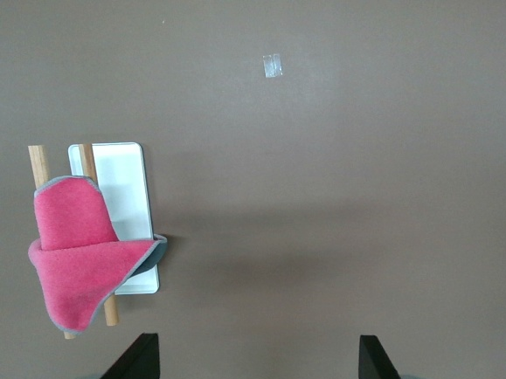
Compute the lateral displacement of the tray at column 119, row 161 from the center of the fingertips. I need it in meters. Format: JSON Positive means right. -> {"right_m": -0.234}
What distance along the pointing axis separates the jaws from the tray in meters? Format: JSON -> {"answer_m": 0.350}
